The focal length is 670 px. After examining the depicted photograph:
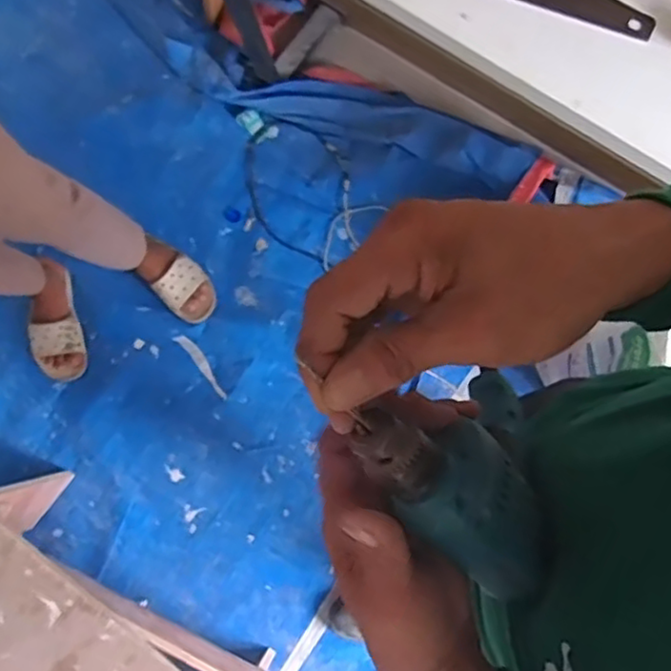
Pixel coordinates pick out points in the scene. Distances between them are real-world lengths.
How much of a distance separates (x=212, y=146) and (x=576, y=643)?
1.468m

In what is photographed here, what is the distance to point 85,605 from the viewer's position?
93.5cm

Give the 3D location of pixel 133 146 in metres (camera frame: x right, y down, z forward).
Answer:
(-0.479, -0.451, 1.617)

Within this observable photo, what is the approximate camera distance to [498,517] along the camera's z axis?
0.354 meters

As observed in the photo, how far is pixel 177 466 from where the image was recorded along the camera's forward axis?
4.849ft

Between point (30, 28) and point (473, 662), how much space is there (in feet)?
6.057

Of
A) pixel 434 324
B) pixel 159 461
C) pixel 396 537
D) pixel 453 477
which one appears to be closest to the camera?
pixel 434 324

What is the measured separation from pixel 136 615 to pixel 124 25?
1.382 m

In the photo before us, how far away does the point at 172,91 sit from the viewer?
1.659m

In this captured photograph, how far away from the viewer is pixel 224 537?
1.455 meters

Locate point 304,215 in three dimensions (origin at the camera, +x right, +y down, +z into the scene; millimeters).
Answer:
(-71, -284, 1592)

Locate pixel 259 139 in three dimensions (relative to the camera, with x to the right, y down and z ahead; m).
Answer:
(-0.182, -0.476, 1.636)

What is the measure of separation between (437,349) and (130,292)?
1397mm

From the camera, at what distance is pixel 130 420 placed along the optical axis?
1.505 m

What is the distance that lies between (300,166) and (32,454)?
0.895 metres

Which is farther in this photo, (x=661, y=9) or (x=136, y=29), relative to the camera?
(x=136, y=29)

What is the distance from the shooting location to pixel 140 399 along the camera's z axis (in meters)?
1.513

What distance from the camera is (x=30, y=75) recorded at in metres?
1.686

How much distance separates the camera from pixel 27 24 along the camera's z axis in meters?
1.712

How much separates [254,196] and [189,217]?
0.166 metres

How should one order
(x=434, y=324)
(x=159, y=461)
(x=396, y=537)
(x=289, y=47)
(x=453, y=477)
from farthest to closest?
1. (x=289, y=47)
2. (x=159, y=461)
3. (x=453, y=477)
4. (x=396, y=537)
5. (x=434, y=324)

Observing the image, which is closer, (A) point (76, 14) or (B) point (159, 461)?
(B) point (159, 461)
